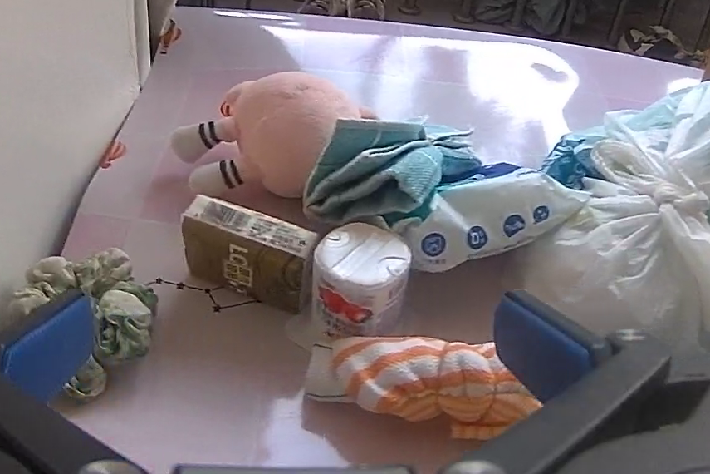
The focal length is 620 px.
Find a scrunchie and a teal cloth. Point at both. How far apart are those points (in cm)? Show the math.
Scrunchie: pixel (115, 300), depth ~ 30.4 cm
Teal cloth: pixel (380, 171), depth ~ 33.2 cm
Offset across the image ~ 15.4 cm
Depth offset = 33.2 - 30.4 = 2.8 cm
Total distance = sqrt(offset across the image**2 + depth offset**2) = sqrt(15.4**2 + 2.8**2) = 15.7 cm
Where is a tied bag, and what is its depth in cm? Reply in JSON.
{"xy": [679, 217], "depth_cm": 29.3}
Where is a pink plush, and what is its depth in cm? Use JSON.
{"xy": [289, 142], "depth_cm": 39.7}
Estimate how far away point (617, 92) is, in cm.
56.1
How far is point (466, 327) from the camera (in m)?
0.343
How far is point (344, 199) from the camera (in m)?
0.339
